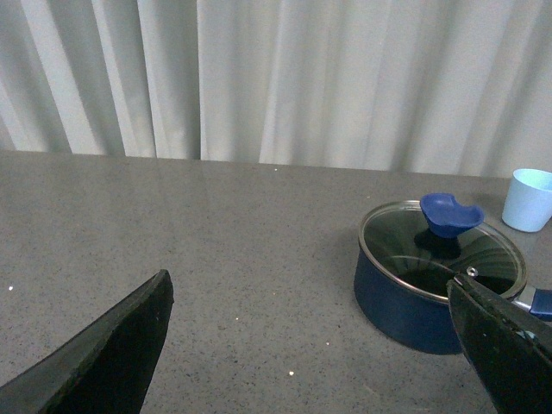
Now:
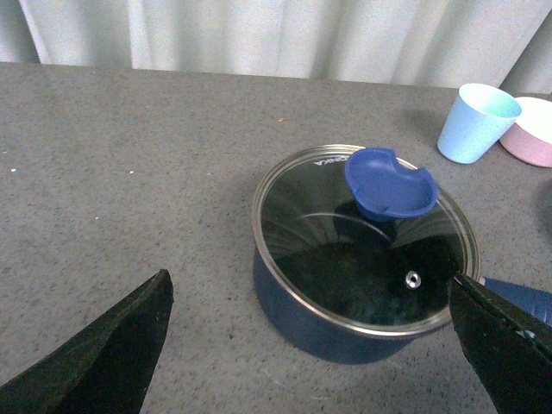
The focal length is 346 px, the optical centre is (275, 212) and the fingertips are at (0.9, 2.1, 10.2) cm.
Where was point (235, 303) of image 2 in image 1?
[341, 306]
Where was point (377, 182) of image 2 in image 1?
[441, 211]
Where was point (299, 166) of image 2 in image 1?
[387, 212]
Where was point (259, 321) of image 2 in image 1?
[359, 319]
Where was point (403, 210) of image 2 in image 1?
[459, 224]
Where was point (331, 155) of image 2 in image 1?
[410, 206]
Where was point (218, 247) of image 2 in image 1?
[327, 272]
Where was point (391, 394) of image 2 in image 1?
[467, 380]
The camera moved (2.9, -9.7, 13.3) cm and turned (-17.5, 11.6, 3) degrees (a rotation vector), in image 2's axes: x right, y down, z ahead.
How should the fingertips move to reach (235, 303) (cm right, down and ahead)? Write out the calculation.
Same point in image 1: (341, 306)
Lens distortion: small
Corrected for the turn = (341, 306) rotated by (17.5, -11.6, -3) degrees = (271, 196)
Parallax in y = 196 - 303 = -107 px
Pixels from centre = 196 - 212 = -16 px
Depth = (focal length · move down - pixels from centre · move ahead) / parallax = (346 · (-9.7) - (-16) · 13.3) / (-107) = (-3356.2 - (-212.8)) / (-107) = -3143.4 / (-107) = 29.4 cm
Right of the camera = (x - centre x) · depth / focal length = (235 - 275) · 29.4 / 346 = -3.4 cm
Down from the camera = (y - centre y) · depth / focal length = (303 - 212) · 29.4 / 346 = 7.7 cm
Offset = (right, down, depth) - fingertips = (-3.4, 7.7, 29.4) - (0.9, 2.1, 10.2) = (-4.3, 5.6, 19.2) cm
Between the fingers? no
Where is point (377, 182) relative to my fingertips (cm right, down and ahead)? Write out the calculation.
Same point in image 1: (441, 211)
Lens distortion: small
Corrected for the turn = (441, 211) rotated by (17.5, -11.6, -3) degrees = (364, 99)
Parallax in y = 99 - 182 = -83 px
Pixels from centre = 99 - 212 = -113 px
Depth = (focal length · move down - pixels from centre · move ahead) / parallax = (346 · (-9.7) - (-113) · 13.3) / (-83) = (-3356.2 - (-1502.9)) / (-83) = -1853.3 / (-83) = 22.3 cm
Right of the camera = (x - centre x) · depth / focal length = (377 - 275) · 22.3 / 346 = 6.6 cm
Down from the camera = (y - centre y) · depth / focal length = (182 - 212) · 22.3 / 346 = -1.9 cm
Offset = (right, down, depth) - fingertips = (6.6, -1.9, 22.3) - (0.9, 2.1, 10.2) = (5.7, -4.0, 12.1) cm
Between the fingers? no
